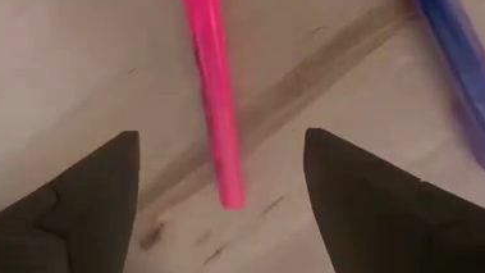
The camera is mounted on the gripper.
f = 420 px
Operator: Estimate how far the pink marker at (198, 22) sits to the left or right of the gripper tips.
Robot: 0.7 centimeters to the left
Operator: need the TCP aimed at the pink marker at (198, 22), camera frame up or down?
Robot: up
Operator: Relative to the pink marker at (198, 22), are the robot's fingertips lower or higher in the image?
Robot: lower
